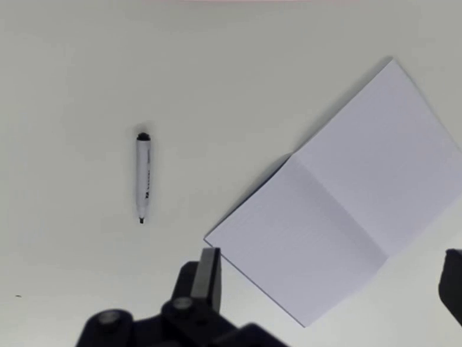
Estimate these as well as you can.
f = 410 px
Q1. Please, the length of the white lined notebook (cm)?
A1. 35cm

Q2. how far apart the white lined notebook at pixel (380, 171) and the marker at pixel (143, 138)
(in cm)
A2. 32cm

